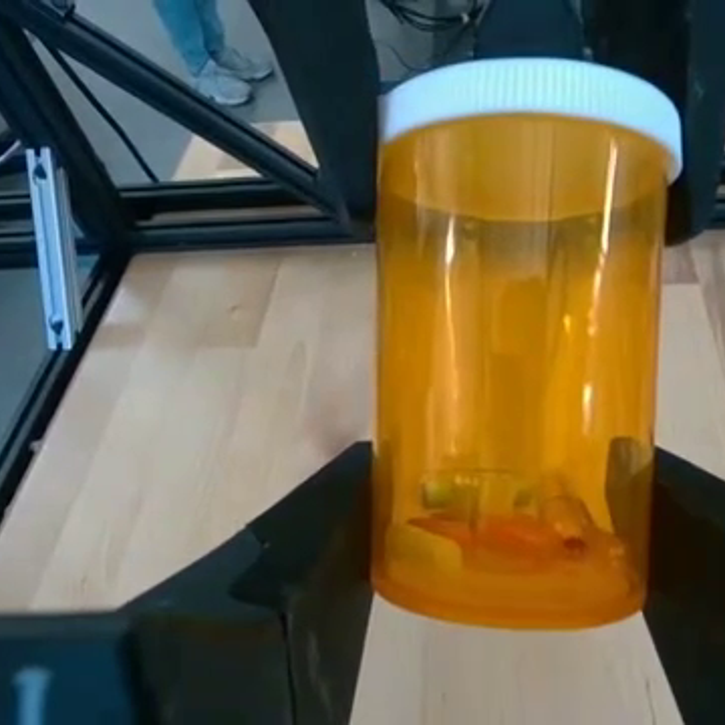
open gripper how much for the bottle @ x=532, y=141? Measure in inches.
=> 1.5
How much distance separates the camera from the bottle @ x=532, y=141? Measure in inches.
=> 3.0
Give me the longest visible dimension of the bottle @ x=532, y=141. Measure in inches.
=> 2.7
